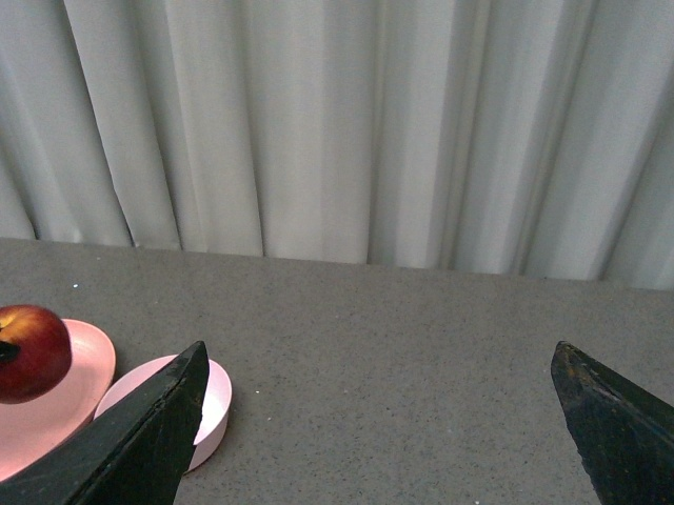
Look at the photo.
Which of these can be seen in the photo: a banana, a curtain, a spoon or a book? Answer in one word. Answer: Curtain
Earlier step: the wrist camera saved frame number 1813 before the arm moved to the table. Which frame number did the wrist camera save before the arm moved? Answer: The wrist camera saved frame number 1813.
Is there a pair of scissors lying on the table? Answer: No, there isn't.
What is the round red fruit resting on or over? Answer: The red fruit is on or over the pink plate at the left.
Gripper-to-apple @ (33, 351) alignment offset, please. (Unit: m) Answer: left by 0.275 / down by 0.184
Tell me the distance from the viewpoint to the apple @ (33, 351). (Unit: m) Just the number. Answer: 0.363
